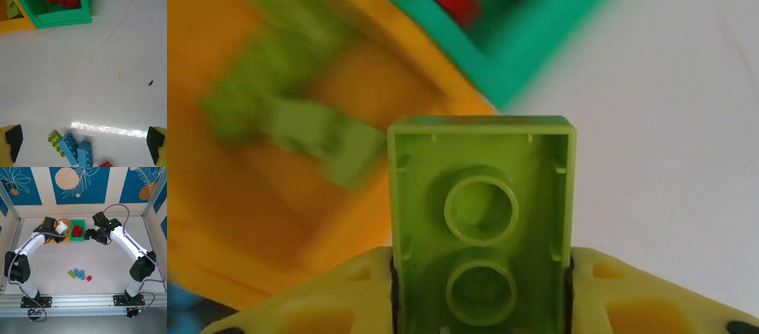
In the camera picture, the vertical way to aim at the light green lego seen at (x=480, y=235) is up.
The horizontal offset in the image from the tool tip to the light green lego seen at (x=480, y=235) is 0.1cm left.
